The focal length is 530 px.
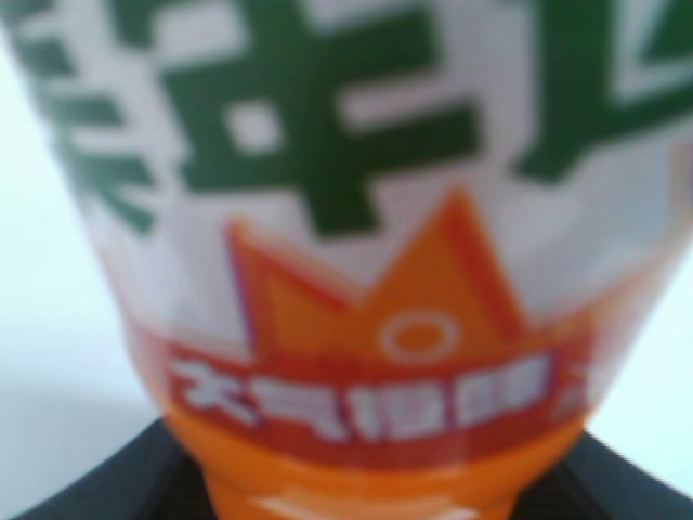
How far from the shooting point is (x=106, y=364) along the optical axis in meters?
0.201

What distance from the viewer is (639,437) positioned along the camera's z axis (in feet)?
0.606

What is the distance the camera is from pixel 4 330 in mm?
202

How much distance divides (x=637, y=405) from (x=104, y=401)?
0.625 ft

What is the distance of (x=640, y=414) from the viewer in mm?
190

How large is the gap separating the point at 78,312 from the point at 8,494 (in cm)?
6.8

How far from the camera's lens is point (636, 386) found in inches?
7.63

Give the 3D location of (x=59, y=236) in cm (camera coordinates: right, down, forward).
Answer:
(-12.8, -0.2, 23.9)

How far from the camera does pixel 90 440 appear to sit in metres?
0.184

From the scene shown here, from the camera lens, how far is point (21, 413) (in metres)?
0.184

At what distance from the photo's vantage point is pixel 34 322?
207mm

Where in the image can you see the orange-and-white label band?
[368,248]

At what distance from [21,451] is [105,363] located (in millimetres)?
38

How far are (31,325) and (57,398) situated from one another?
0.109 ft

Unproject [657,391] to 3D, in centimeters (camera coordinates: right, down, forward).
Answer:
(11.3, 5.4, 19.5)
